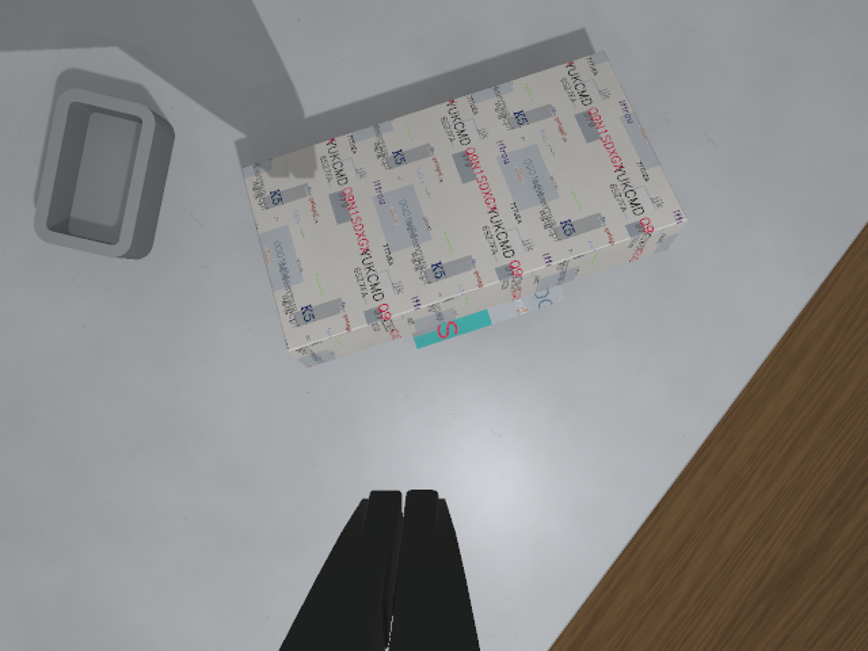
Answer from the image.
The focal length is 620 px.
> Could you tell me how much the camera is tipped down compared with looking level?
86°
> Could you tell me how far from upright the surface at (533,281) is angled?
22°
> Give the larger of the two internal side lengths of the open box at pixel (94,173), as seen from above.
2.4 inches
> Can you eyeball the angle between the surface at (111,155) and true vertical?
90°
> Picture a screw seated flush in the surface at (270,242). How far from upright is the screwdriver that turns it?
21°
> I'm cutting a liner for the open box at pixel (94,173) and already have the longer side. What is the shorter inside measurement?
1.3 inches
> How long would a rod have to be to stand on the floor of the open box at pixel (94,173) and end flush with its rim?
0.7 inches
